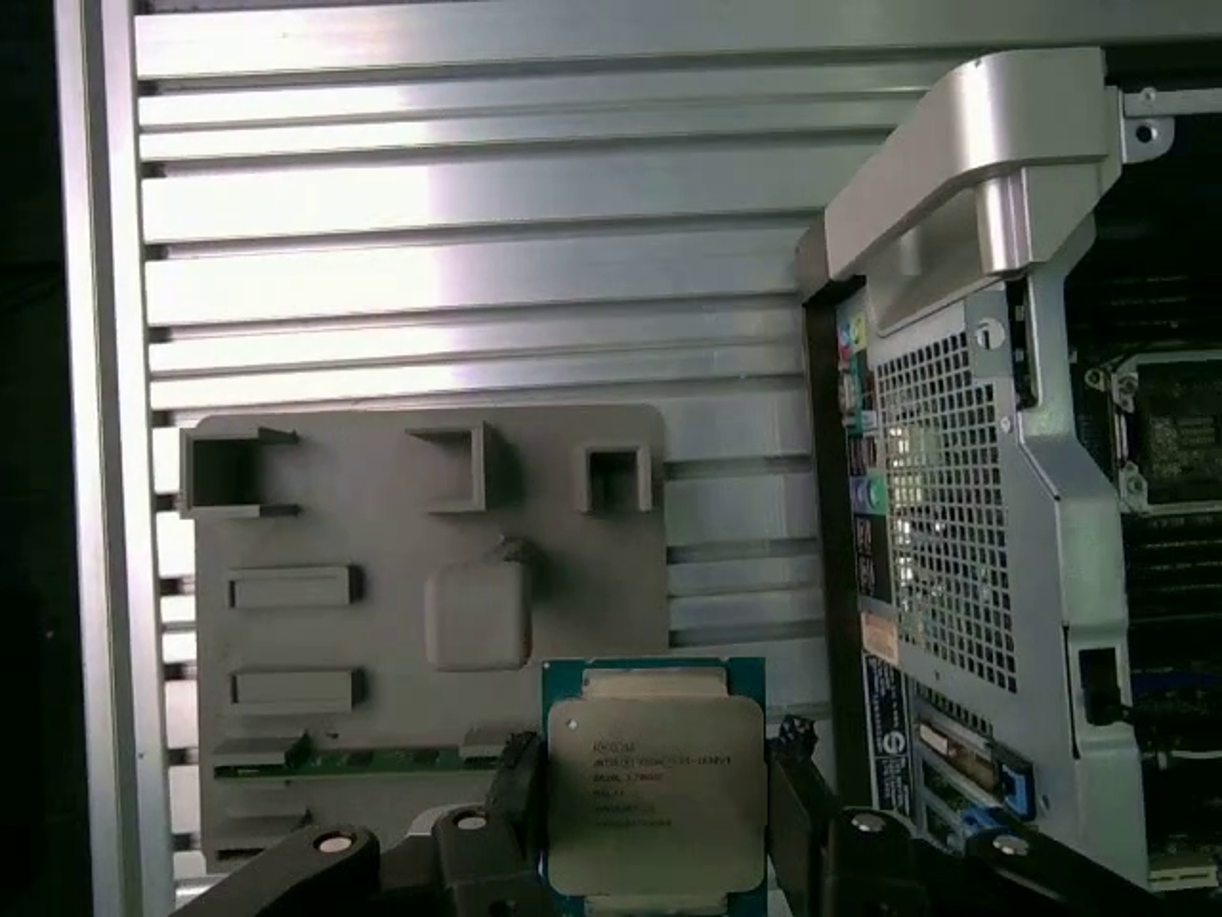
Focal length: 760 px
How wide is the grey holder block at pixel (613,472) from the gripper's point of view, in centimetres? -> Approx. 3.2 cm
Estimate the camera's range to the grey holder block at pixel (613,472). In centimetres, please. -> Approx. 34.5 cm
